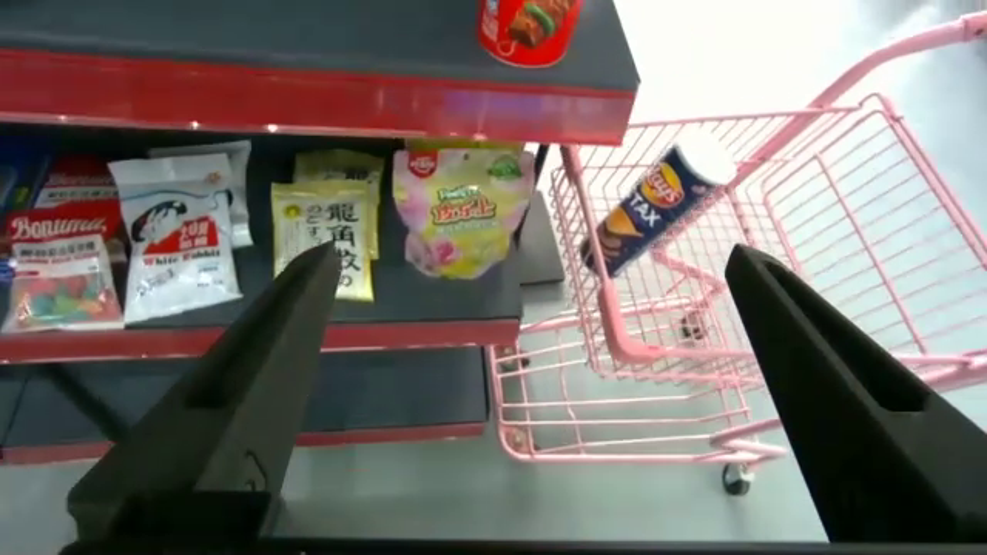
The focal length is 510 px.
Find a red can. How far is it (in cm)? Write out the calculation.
Pixel: (526, 25)
Endpoints: (480, 33), (571, 33)
Size in the image = 571 - 480 = 91 px
Physical size ≈ 5.8 cm
Depth = focal length · physical size / size in the image = 510 · 5.8 / 91 = 32.5 cm
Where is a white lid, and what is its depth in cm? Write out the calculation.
Pixel: (704, 154)
Endpoints: (682, 133), (730, 181)
Size in the image = √((730 - 682)² + (181 - 133)²) = 68 px
Physical size ≈ 6.5 cm
Depth = focal length · physical size / size in the image = 510 · 6.5 / 68 = 48.8 cm
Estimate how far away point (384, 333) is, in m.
0.687
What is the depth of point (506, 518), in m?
1.059
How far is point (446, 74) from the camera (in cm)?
31.4
